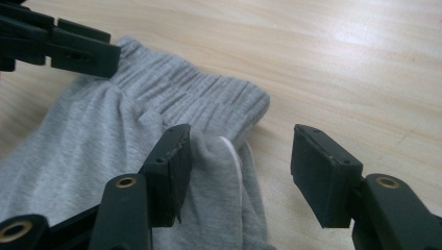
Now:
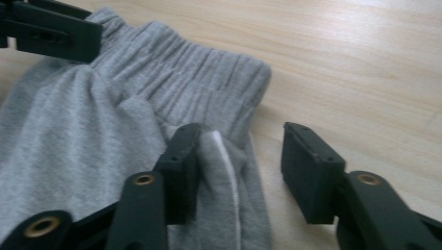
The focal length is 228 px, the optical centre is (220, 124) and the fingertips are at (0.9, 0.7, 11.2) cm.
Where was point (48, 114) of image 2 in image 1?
[85, 127]
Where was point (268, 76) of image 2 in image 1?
[268, 100]
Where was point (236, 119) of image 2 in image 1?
[241, 129]
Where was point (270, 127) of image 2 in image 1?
[268, 144]
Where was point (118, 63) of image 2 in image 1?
[143, 86]
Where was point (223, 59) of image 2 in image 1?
[232, 82]
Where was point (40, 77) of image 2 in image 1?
[71, 93]
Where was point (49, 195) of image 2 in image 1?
[88, 193]
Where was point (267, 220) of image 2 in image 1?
[264, 220]
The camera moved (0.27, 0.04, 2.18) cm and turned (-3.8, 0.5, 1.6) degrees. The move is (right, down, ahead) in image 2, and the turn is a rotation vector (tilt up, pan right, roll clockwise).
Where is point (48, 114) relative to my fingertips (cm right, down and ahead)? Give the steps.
Same point in image 1: (85, 127)
Lens distortion: small
Without the rotation = (85, 127) rotated by (3.8, -0.5, -1.6) degrees = (82, 116)
Disparity in x = 82 - 48 = 34 px
Pixels from centre = 82 - 220 = -138 px
Depth = (focal length * move right - pixels from centre * move ahead) / disparity = (228 * 0.27 - (-138) * 2.18) / 34 = (61.56 - (-300.84)) / 34 = 362.4 / 34 = 10.7 cm
Right of the camera = (x - centre x) * depth / focal length = (48 - 220) * 10.7 / 228 = -8.1 cm
Down from the camera = (y - centre y) * depth / focal length = (114 - 124) * 10.7 / 228 = -0.5 cm
Offset = (right, down, depth) - fingertips = (-8.1, -0.5, 10.7) - (0.9, 0.7, 11.2) = (-9.0, -1.2, -0.5) cm
Would the fingertips close on that exact spot? no
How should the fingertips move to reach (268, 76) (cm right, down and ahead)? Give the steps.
Same point in image 1: (268, 100)
Lens distortion: small
Without the rotation = (268, 100) rotated by (3.8, -0.5, -1.6) degrees = (265, 83)
Disparity in y = 83 - 76 = 7 px, too small to triangulate
Depth ≈ 10.4 cm
Right of the camera = (x - centre x) * depth / focal length = (268 - 220) * 10.4 / 228 = 2.2 cm
Down from the camera = (y - centre y) * depth / focal length = (76 - 124) * 10.4 / 228 = -2.2 cm
Offset = (right, down, depth) - fingertips = (2.2, -2.2, 10.4) - (0.9, 0.7, 11.2) = (1.3, -2.9, -0.8) cm
Would the fingertips close on that exact spot? no
